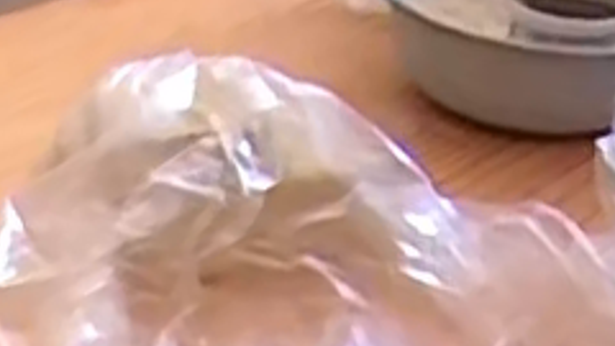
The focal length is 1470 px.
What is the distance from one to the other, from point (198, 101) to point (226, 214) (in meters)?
0.071

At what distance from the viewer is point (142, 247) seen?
63.7 cm

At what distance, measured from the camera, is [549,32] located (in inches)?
32.36

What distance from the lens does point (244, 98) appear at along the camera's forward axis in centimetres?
68.7

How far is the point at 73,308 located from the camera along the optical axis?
0.599 meters

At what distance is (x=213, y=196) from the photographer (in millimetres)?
641

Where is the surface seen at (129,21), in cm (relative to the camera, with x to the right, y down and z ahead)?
(-11.2, -9.6, 95.0)

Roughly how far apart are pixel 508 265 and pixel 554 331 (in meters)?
0.038

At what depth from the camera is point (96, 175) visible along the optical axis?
66.2 cm

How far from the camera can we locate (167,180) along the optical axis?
0.639m

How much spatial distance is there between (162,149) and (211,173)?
3.6cm

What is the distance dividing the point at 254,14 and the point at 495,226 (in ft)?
1.011

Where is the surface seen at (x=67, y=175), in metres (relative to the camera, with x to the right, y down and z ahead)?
(-0.106, 0.001, 0.664)

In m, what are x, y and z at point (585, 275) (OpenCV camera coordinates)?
(0.122, 0.045, 0.641)

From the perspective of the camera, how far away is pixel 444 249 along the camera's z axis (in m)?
0.663

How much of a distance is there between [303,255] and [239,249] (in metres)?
0.029

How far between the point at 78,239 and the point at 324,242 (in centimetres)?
10.8

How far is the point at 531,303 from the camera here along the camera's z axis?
2.202 feet
